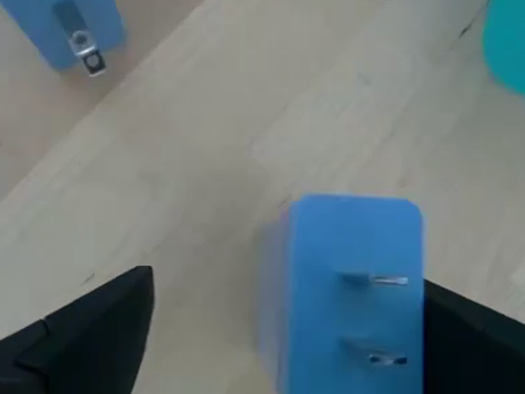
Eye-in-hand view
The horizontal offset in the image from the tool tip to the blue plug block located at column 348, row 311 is 1.4 centimetres to the right.
